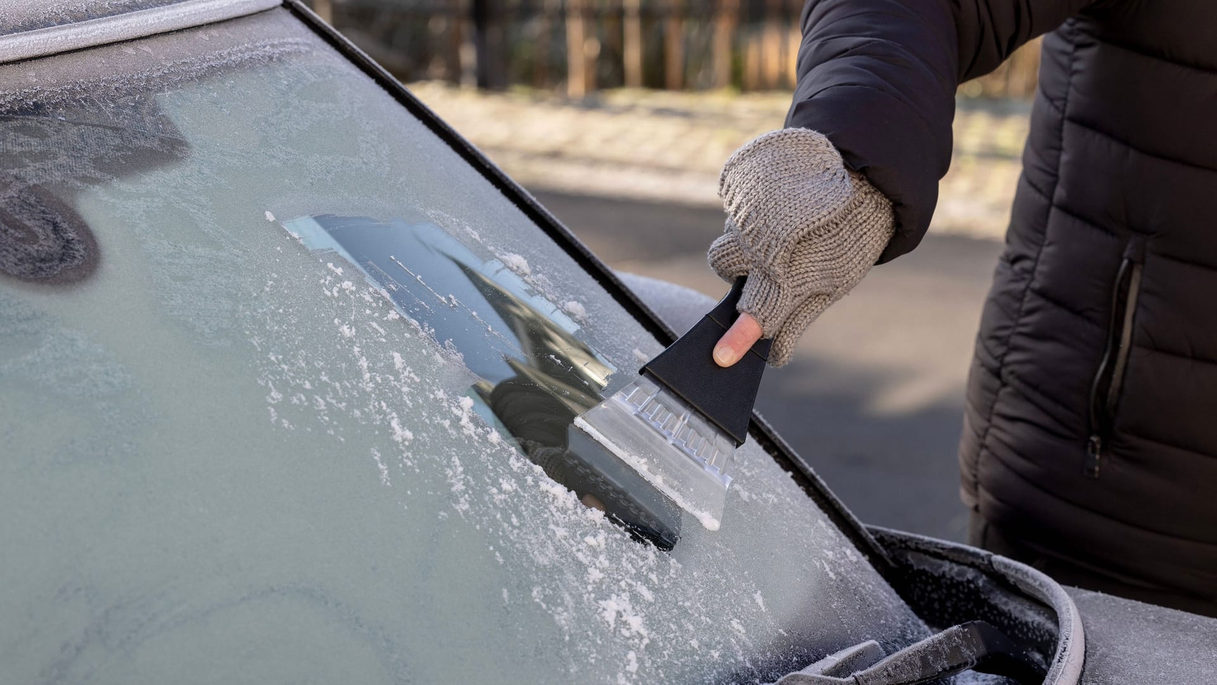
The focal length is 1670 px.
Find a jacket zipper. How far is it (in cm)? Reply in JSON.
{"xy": [1113, 359], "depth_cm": 125.0}
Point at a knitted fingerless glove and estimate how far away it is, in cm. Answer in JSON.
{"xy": [796, 231], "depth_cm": 96.8}
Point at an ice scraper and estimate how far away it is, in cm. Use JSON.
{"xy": [684, 415], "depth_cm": 91.8}
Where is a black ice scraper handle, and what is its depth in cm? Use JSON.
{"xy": [711, 377], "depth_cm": 93.6}
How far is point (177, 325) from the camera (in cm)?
82.9
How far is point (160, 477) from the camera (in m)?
0.784
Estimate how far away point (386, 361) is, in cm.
87.7
